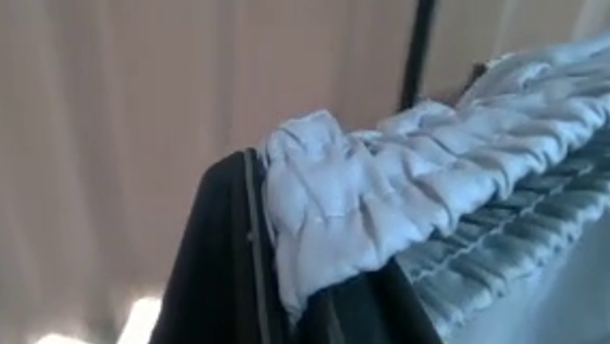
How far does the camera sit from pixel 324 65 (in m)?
1.047

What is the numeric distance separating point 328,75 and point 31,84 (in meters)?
0.438

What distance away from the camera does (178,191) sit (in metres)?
1.023

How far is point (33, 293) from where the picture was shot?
3.298ft

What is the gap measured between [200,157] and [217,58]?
0.155 metres

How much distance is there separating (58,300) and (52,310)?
0.026 m

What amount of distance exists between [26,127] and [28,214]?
144mm

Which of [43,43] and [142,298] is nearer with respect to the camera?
[43,43]

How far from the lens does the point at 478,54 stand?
1239mm

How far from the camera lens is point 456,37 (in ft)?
3.876

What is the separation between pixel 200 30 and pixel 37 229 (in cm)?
35.7

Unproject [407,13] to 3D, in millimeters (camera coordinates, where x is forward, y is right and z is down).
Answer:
(1083, 148, -235)

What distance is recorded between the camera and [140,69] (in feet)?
2.913

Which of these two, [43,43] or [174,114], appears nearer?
[43,43]

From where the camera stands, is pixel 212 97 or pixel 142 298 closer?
pixel 212 97

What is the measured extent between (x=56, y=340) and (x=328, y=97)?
1.892 feet

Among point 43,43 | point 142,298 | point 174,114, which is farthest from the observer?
point 142,298

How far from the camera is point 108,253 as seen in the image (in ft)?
3.334

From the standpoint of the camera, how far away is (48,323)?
105.3 cm

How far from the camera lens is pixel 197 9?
2.813 ft

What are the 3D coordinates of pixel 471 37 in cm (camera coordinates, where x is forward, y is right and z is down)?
(120.4, 26.7, -22.0)

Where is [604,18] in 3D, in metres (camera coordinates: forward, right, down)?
(1.369, 0.539, -0.279)

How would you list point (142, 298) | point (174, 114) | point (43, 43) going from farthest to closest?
point (142, 298)
point (174, 114)
point (43, 43)
